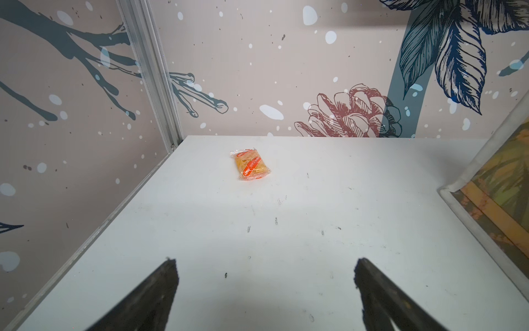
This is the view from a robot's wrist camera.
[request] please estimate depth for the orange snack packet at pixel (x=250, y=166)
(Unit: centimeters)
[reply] 33.9 cm.
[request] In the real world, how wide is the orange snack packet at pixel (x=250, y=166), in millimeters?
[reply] 48 mm.
